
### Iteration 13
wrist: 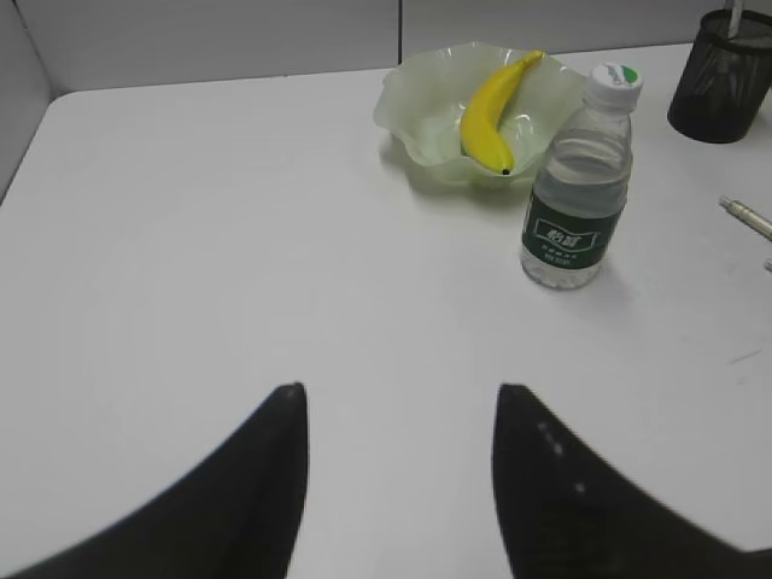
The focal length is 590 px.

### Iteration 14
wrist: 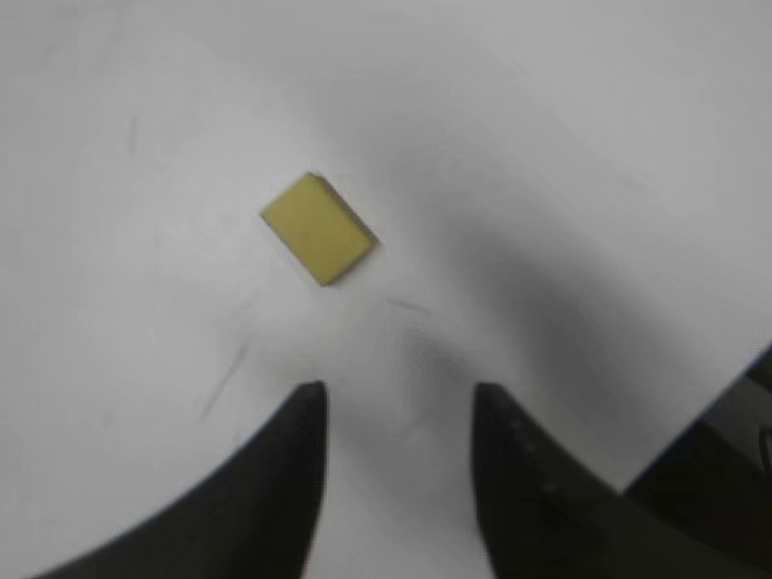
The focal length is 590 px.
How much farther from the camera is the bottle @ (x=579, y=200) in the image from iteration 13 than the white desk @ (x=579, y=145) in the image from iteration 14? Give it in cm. 20.4 cm

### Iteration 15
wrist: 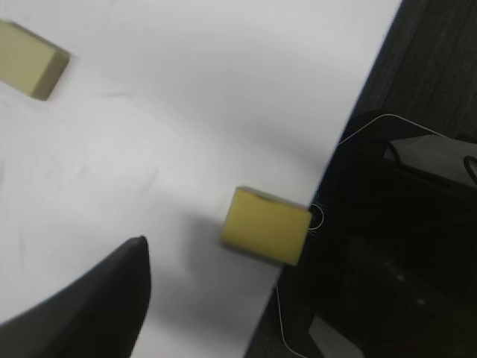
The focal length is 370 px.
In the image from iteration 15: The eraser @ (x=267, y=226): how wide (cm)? 3.1 cm
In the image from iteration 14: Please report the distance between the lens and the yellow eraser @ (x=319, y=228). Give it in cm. 18.5 cm
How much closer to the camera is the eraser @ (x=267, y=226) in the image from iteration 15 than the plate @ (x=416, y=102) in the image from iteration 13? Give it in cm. 46.4 cm
